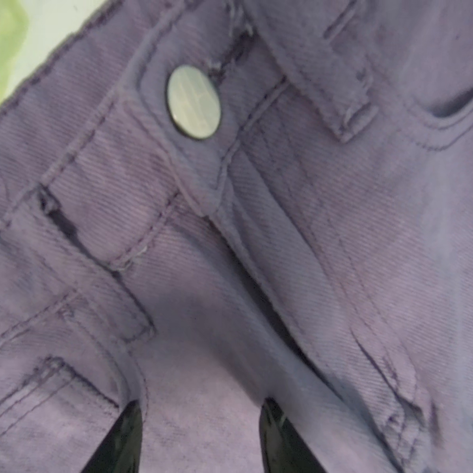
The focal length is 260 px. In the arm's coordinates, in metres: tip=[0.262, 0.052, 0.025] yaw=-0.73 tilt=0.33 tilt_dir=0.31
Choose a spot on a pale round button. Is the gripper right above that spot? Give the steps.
Pale round button: pixel (192, 94)
Spot straight below the gripper: (195, 393)
Offset right in the image ≈ -0.003 m
Offset up in the image ≈ 0.094 m
Image right, in the arm's axes = (cos(yaw), sin(yaw)) = (cos(-0.73), sin(-0.73)) = (0.745, -0.667)
Image up, in the arm's axes = (-sin(yaw), cos(yaw)) = (0.667, 0.745)
Move = offset right * image right + offset up * image up = -0.003 * (0.745, -0.667) + 0.094 * (0.667, 0.745) = (0.060, 0.072) m
Target = tip + move = (0.262, 0.052) + (0.060, 0.072) = (0.322, 0.124) m
Length of the move = sqrt(0.060^2 + 0.072^2) = 0.094 m
Lined up (within 0.02 m)? 0.094 >= 0.02, so no
